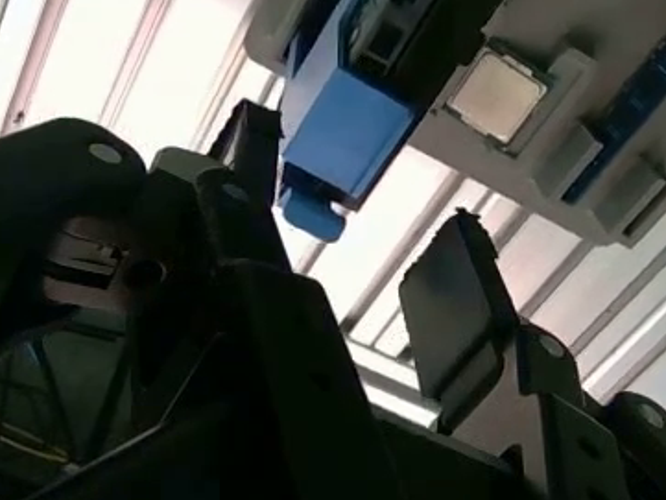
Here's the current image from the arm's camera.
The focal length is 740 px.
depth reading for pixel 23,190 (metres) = 0.09
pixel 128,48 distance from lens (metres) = 0.32
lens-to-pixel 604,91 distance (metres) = 0.33
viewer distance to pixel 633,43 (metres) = 0.32
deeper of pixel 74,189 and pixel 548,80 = pixel 548,80
